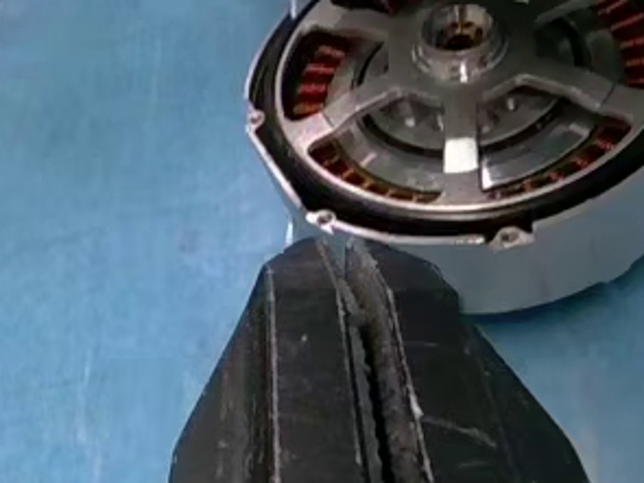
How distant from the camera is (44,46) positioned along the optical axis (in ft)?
0.882

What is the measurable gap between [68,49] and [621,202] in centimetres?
18.2

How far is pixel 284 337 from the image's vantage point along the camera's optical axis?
7.4 centimetres

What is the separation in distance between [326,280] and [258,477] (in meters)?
0.024

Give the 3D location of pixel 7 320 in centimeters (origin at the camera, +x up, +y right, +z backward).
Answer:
(-1.9, -7.6, -20.4)

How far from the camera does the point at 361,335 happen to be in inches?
3.05

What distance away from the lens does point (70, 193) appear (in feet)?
0.734

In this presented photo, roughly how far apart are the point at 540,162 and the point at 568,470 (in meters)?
0.095

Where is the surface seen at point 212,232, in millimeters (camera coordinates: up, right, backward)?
(2, -26, -203)

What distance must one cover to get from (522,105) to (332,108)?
37 millimetres

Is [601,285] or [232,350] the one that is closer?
[232,350]

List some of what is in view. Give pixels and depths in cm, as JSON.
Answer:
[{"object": "spoked rotor", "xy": [459, 64], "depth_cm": 16.9}, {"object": "motor housing", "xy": [601, 250], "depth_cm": 15.9}]

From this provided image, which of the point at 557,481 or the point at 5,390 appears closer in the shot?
the point at 557,481

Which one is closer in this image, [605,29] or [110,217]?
[605,29]

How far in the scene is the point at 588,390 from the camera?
0.523ft

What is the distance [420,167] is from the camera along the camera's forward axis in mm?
162

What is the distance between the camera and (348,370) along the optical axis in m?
0.072

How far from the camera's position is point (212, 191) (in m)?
0.211
